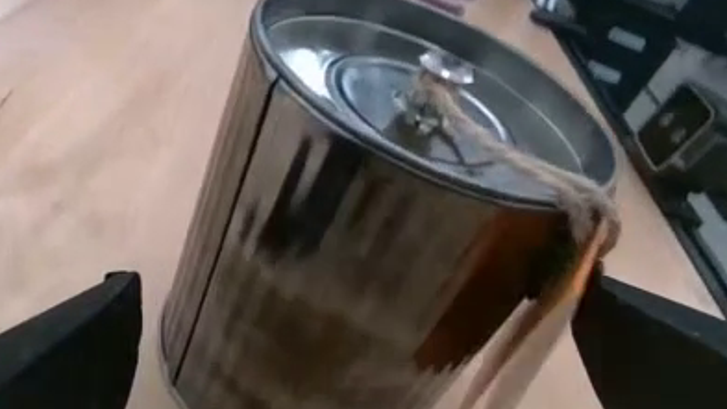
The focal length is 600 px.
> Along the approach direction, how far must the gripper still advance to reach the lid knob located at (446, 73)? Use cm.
2.0 centimeters
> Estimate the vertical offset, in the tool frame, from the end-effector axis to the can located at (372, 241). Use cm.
Up: 1.6 centimeters
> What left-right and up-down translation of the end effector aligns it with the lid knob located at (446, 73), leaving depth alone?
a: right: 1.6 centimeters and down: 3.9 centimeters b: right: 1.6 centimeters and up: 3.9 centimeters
b: right: 1.6 centimeters and up: 3.9 centimeters
